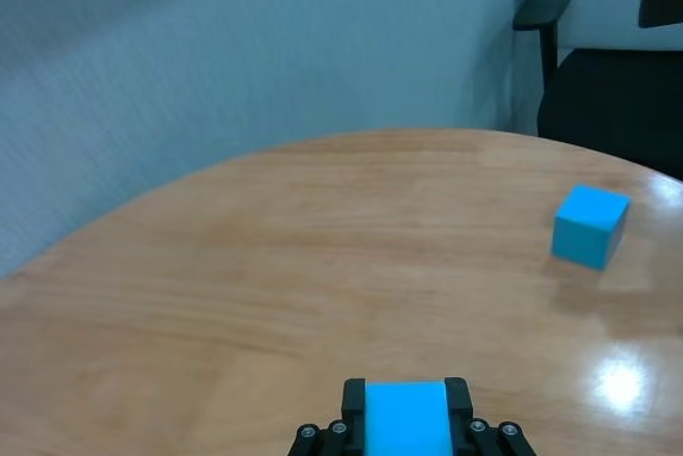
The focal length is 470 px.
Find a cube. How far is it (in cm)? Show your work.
Position in the image: (589, 222)
Edges: (578, 261), (599, 189)
Size in pixels = sqrt((599 - 578)^2 + (261 - 189)^2) = 75 px
Real size: about 4.1 cm
Distance = focal length * real size / size in pixels = 470 * 4.1 / 75 = 25.7 cm
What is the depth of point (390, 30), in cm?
71.6
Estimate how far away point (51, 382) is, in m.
0.28
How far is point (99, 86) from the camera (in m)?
0.39
